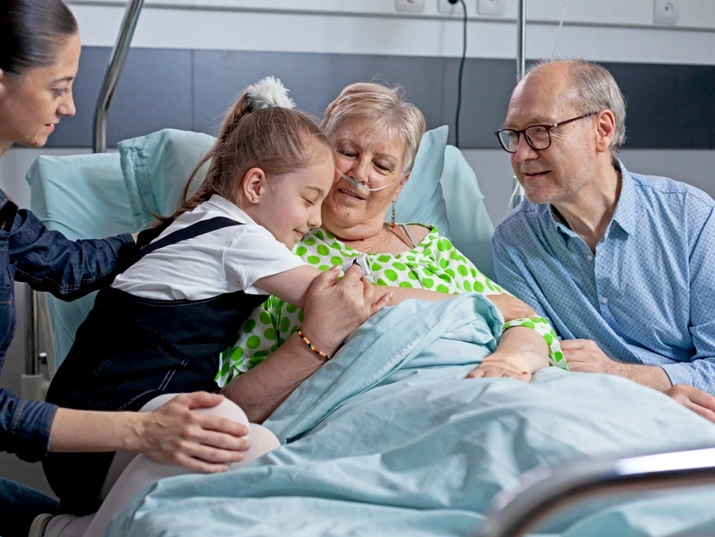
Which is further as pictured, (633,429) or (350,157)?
(350,157)

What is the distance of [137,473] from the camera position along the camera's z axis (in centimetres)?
132

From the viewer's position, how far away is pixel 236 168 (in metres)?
1.68

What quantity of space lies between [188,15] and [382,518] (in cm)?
213

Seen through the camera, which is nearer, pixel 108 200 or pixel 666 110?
pixel 108 200

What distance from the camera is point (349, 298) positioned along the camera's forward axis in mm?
1575

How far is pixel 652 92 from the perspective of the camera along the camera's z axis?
11.1 feet

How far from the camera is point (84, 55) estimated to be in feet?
8.87

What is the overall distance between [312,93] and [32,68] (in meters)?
1.69

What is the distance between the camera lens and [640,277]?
80.0 inches

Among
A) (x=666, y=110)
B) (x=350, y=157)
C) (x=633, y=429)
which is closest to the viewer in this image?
(x=633, y=429)

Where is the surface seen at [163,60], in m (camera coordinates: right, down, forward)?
(-0.64, -0.68, 2.78)

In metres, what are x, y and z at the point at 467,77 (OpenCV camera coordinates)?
(0.41, -0.71, 3.15)

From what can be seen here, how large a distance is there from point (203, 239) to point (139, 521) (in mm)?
548

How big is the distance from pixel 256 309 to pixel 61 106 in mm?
553

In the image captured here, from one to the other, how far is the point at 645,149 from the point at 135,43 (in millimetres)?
2021

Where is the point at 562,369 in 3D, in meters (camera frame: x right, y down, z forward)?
(0.42, 0.20, 1.72)

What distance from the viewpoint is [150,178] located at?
214 cm

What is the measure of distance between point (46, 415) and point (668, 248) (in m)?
1.44

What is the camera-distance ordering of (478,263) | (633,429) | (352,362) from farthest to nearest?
(478,263) > (352,362) > (633,429)

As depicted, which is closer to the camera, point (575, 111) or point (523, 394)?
point (523, 394)

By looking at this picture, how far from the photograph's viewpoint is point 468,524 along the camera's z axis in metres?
1.06

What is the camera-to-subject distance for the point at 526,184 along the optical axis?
2.07m
